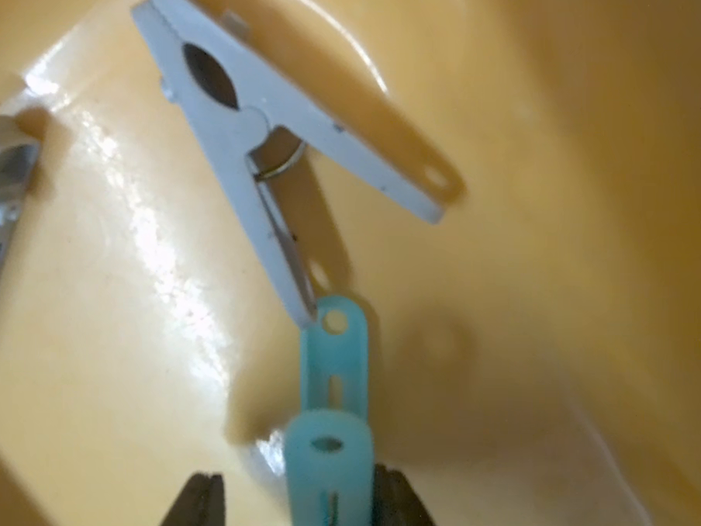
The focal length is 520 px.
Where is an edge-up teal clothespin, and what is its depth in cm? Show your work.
Location: (327, 439)
Endpoints: (284, 453), (373, 453)
Span in the image = 373 - 284 = 89 px
True span ≈ 1.5 cm
Depth = focal length * true span / span in the image = 520 * 1.5 / 89 = 8.8 cm
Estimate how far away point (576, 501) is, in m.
0.10
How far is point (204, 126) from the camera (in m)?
0.09
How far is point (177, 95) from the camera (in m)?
0.08
